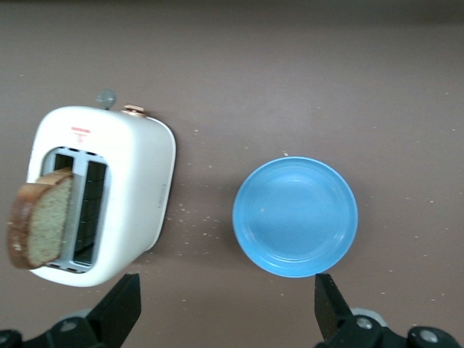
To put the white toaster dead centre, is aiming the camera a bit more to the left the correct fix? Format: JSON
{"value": "yes"}
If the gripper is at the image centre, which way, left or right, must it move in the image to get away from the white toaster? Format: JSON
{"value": "right"}
